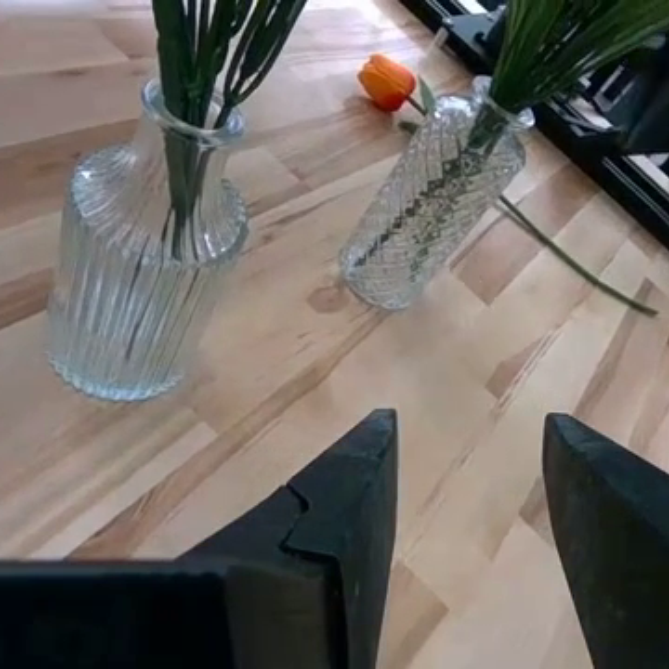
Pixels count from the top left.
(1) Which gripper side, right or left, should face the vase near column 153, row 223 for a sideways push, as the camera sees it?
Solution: left
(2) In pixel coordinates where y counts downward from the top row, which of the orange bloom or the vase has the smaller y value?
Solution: the orange bloom
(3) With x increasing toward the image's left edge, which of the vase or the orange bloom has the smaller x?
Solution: the orange bloom
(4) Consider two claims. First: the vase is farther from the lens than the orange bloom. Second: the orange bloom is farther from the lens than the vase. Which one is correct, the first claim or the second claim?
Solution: the second claim
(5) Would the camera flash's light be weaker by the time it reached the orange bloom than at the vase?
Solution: yes
